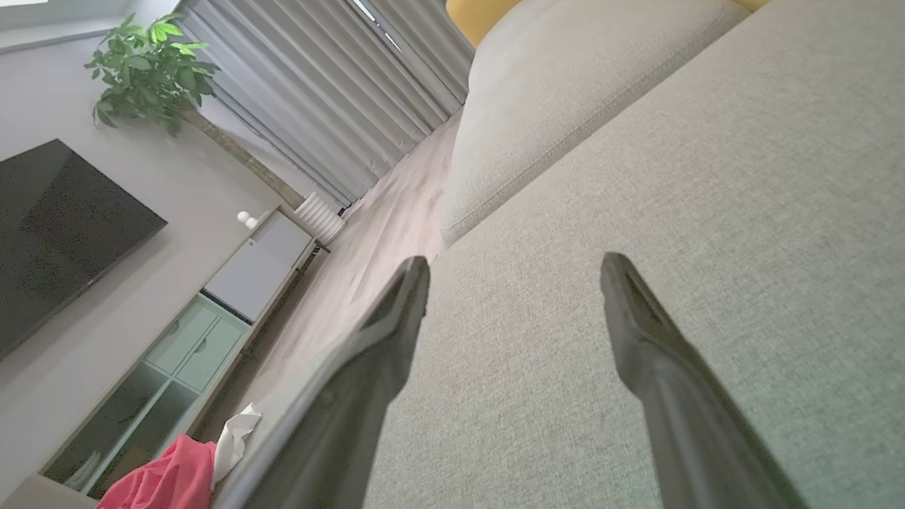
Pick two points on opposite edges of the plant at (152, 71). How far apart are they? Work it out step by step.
True size: about 77.2 cm
Edge pixels: (106, 123), (184, 36)
Size in the image = sqrt((184 - 106)^2 + (123 - 36)^2) = 117 px
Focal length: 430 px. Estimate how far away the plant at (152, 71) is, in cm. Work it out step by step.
Depth = focal length * true size / size in the image = 430 * 77.2 / 117 = 283.7 cm
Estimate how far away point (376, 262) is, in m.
2.124
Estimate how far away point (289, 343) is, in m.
2.182
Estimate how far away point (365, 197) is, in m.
3.756
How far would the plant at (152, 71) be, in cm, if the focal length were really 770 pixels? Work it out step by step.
Depth = focal length * true size / size in the image = 770 * 77.2 / 117 = 508.1 cm
